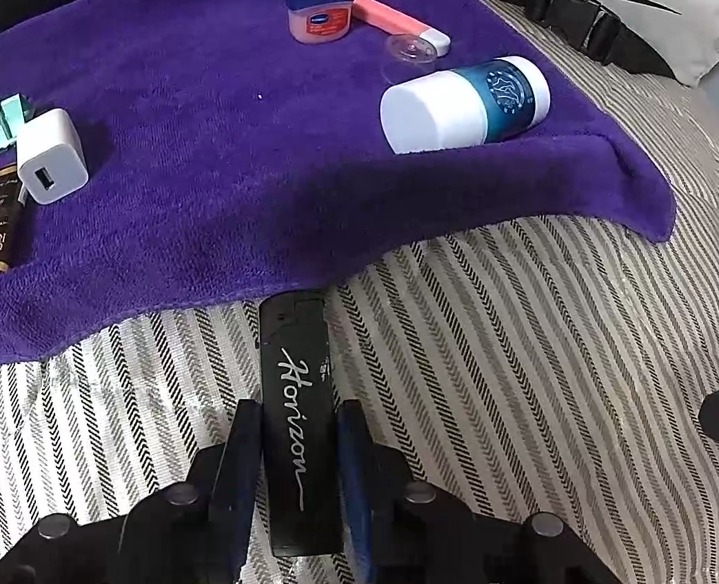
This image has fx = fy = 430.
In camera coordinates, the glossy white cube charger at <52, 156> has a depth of 125 mm.
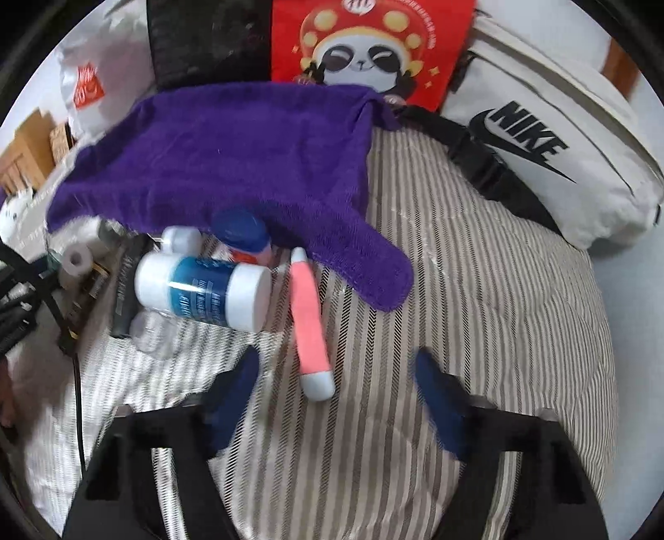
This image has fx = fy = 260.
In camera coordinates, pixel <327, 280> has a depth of 158 mm.
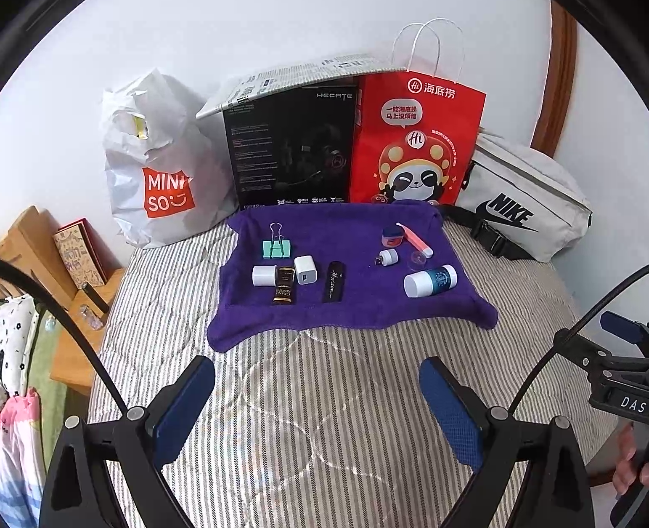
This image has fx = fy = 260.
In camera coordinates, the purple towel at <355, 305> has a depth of 300 mm.
